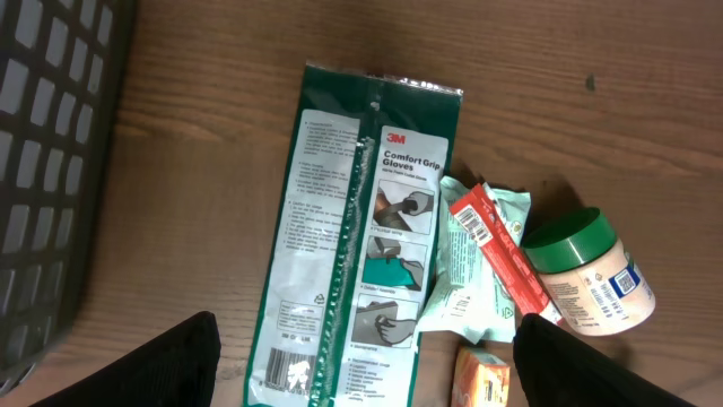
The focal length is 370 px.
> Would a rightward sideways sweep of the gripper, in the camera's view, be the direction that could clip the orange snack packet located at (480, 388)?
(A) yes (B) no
A
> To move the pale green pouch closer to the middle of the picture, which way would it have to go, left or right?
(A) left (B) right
A
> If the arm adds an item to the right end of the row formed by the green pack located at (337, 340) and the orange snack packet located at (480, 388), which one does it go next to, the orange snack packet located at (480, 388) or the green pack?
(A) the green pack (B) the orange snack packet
B
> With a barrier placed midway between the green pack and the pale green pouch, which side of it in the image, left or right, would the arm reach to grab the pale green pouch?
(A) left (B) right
B
